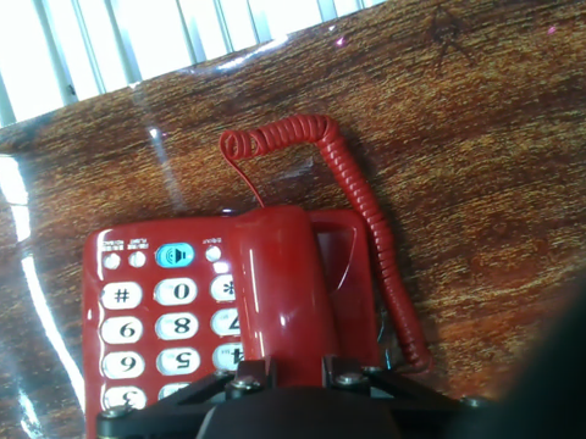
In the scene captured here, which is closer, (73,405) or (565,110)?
(565,110)

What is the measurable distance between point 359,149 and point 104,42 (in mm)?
161

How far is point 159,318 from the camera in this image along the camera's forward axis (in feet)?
0.989

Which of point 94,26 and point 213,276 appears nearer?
point 213,276

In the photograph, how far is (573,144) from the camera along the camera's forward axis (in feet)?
1.037

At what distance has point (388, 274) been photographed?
31.7 cm

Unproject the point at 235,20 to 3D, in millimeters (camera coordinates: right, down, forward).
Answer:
(-33, -115, 319)

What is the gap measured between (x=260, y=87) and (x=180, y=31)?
0.057 m

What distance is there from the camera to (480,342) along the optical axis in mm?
333

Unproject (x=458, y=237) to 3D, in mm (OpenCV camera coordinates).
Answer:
(99, 11, 326)

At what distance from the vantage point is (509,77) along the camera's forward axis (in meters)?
0.313

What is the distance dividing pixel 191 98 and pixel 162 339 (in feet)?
0.454

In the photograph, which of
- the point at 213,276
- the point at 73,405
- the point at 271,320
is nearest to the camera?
the point at 271,320

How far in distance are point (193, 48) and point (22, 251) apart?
161 millimetres

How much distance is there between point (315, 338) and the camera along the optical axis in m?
0.267

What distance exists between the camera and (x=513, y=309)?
329mm

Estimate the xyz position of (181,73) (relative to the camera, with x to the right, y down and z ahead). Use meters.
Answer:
(-0.065, -0.085, 0.322)

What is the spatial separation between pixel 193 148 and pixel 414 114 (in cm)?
13.1

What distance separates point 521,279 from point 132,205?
23.7 cm

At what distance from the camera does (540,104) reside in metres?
0.314

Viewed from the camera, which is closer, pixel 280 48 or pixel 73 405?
pixel 280 48

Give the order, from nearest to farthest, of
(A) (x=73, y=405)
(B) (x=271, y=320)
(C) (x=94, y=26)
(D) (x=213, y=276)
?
(B) (x=271, y=320) < (D) (x=213, y=276) < (C) (x=94, y=26) < (A) (x=73, y=405)

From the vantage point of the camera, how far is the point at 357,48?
1.037 feet
